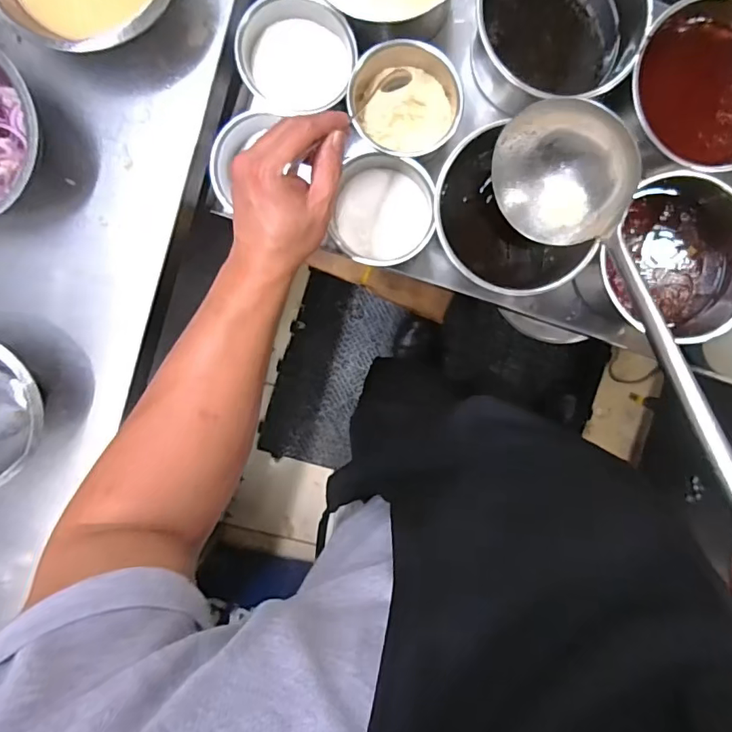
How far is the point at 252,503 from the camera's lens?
1.483 metres

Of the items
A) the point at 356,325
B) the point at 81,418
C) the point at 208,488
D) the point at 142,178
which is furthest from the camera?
the point at 356,325

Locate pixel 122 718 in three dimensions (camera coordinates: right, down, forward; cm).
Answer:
(-8.2, 12.0, 20.6)

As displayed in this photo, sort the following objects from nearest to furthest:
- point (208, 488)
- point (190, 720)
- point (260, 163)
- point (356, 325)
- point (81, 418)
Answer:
point (190, 720)
point (260, 163)
point (208, 488)
point (81, 418)
point (356, 325)

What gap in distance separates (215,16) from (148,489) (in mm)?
440

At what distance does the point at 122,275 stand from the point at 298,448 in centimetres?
96.3

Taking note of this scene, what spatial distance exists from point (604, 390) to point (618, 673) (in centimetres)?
131.4

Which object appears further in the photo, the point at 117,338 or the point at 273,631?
the point at 117,338

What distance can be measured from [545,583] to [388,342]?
111.3cm

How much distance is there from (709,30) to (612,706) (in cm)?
60.3

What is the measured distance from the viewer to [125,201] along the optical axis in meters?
0.512

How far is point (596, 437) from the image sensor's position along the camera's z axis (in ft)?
4.674

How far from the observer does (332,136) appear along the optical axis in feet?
1.161

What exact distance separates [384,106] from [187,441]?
39.0cm

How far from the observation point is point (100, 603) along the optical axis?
27.6cm

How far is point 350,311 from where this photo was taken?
134.0cm

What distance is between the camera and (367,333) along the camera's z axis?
4.467 ft

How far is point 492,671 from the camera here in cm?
22.2

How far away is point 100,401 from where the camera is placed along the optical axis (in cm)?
56.3

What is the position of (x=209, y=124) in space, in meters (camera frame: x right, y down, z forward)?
(-0.159, -0.256, 0.508)

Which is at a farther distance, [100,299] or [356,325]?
[356,325]

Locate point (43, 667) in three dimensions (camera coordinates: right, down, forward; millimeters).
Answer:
(-124, 116, 236)
